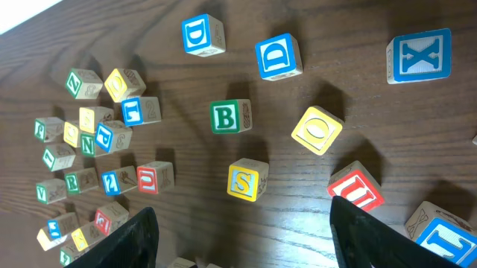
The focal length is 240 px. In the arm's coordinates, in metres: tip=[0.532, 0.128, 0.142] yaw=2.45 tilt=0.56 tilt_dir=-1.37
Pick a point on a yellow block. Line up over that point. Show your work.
Yellow block: at (318, 129)
Going straight down, the gripper lands at: (305, 158)
Offset right in the image ~ 0.015 m
Offset up in the image ~ 0.031 m
Image right, in the arm's axes = (cos(yaw), sin(yaw)) = (cos(2.45), sin(2.45)) = (-0.770, 0.638)
Image up, in the arm's axes = (-sin(yaw), cos(yaw)) = (-0.638, -0.770)
Move = offset right * image right + offset up * image up = 0.015 * (-0.770, 0.638) + 0.031 * (-0.638, -0.770) = (-0.031, -0.014) m
Target = tip + move = (0.532, 0.128) + (-0.031, -0.014) = (0.501, 0.114) m
Distance to move = sqrt((-0.031)**2 + (-0.014)**2) = 0.034 m
Lined up before the move (within 0.02 m)? 0.034 >= 0.02, so no
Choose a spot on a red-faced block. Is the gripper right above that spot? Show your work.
Red-faced block: at (353, 184)
Going straight down, the gripper lands at: (305, 158)
Offset right in the image ~ 0.042 m
Offset up in the image ~ -0.011 m
Image right, in the arm's axes = (cos(yaw), sin(yaw)) = (cos(2.45), sin(2.45)) = (-0.770, 0.638)
Image up, in the arm's axes = (-sin(yaw), cos(yaw)) = (-0.638, -0.770)
Move = offset right * image right + offset up * image up = 0.042 * (-0.770, 0.638) + (-0.011) * (-0.638, -0.770) = (-0.025, 0.035) m
Target = tip + move = (0.532, 0.128) + (-0.025, 0.035) = (0.507, 0.163) m
Distance to move = sqrt((-0.025)**2 + 0.035**2) = 0.043 m
Lined up (within 0.02 m)? 0.043 >= 0.02, so no
